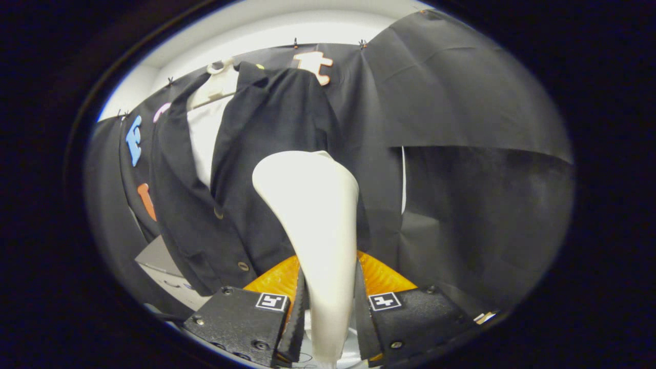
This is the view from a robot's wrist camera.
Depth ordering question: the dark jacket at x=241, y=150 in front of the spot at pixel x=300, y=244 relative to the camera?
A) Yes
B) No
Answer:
B
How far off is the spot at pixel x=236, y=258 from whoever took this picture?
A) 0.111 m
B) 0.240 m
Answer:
B
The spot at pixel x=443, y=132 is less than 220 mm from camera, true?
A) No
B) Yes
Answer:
A
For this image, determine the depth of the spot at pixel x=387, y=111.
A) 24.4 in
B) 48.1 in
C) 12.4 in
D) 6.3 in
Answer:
A
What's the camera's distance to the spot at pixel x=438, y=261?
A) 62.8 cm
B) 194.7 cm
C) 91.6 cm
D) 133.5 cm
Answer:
A
